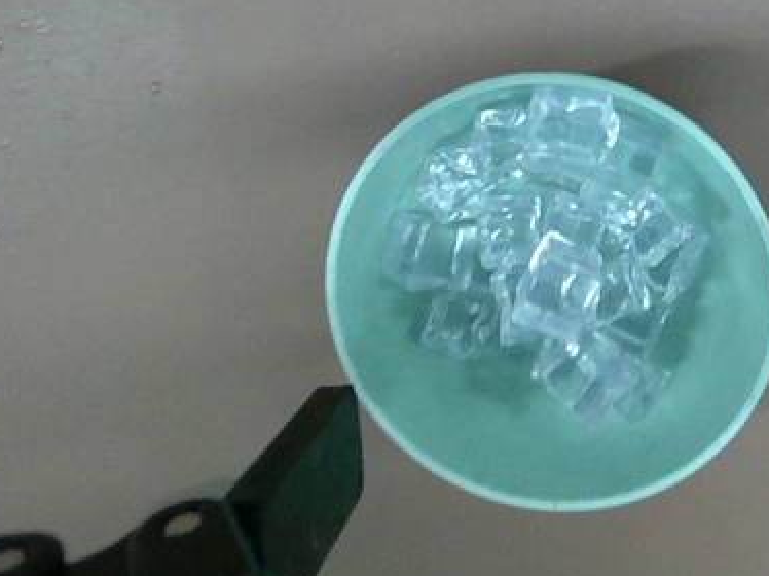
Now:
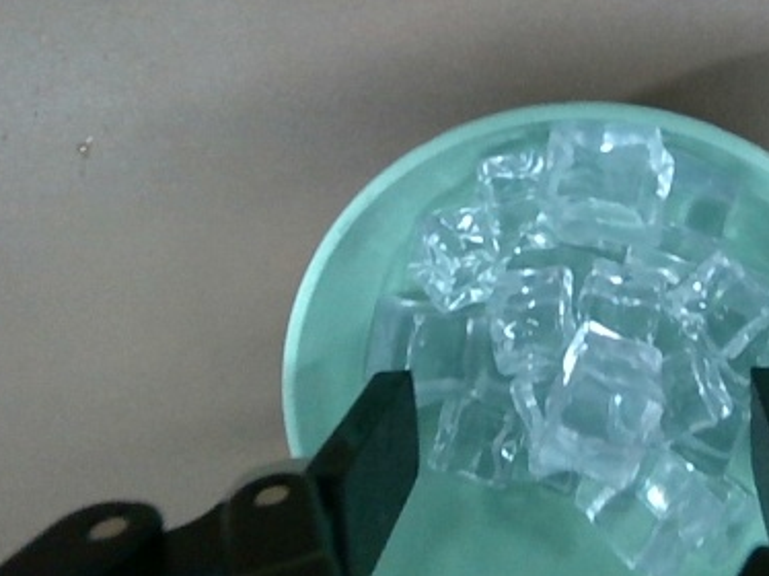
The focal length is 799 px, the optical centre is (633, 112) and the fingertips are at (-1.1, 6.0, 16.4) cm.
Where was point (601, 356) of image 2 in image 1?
[558, 258]
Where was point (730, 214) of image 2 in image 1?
[659, 165]
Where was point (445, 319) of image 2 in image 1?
[443, 229]
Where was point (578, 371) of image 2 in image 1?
[542, 262]
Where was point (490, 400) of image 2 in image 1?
[472, 291]
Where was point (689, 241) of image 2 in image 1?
[627, 182]
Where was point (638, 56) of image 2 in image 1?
[599, 43]
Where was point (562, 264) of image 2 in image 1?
[533, 193]
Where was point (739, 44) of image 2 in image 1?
[674, 39]
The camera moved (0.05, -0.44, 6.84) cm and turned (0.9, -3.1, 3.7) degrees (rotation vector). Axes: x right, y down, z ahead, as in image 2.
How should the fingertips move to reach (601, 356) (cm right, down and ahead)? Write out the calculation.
Same point in image 1: (558, 258)
Lens distortion: small
Without the rotation = (558, 258) rotated by (-0.9, 3.1, -3.7) degrees = (611, 274)
Disparity in y = 274 − 356 = -82 px
Pixels from centre = 274 − 112 = 162 px
Depth = (focal length × move down − pixels from centre × move ahead) ÷ disparity = (799 × (-0.44) − 162 × 6.84) ÷ (-82) = (-351.56 − 1108.08) ÷ (-82) = -1459.64 ÷ (-82) = 17.8 cm
Right of the camera = (x − centre x) × depth ÷ focal length = (601 − 633) × 17.8 ÷ 799 = -0.7 cm
Down from the camera = (y − centre y) × depth ÷ focal length = (356 − 112) × 17.8 ÷ 799 = 5.4 cm
Offset = (right, down, depth) − fingertips = (-0.7, 5.4, 17.8) − (-1.1, 6.0, 16.4) = (0.4, -0.6, 1.4) cm
Between the fingers? maybe
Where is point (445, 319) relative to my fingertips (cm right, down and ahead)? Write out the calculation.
Same point in image 1: (443, 229)
Lens distortion: small
Without the rotation = (443, 229) rotated by (-0.9, 3.1, -3.7) degrees = (496, 251)
Disparity in y = 251 − 319 = -68 px
Pixels from centre = 251 − 112 = 139 px
Depth = (focal length × move down − pixels from centre × move ahead) ÷ disparity = (799 × (-0.44) − 139 × 6.84) ÷ (-68) = (-351.56 − 950.76) ÷ (-68) = -1302.32 ÷ (-68) = 19.2 cm
Right of the camera = (x − centre x) × depth ÷ focal length = (445 − 633) × 19.2 ÷ 799 = -4.5 cm
Down from the camera = (y − centre y) × depth ÷ focal length = (319 − 112) × 19.2 ÷ 799 = 5.0 cm
Offset = (right, down, depth) − fingertips = (-4.5, 5.0, 19.2) − (-1.1, 6.0, 16.4) = (-3.4, -1.0, 2.8) cm
Between the fingers? no
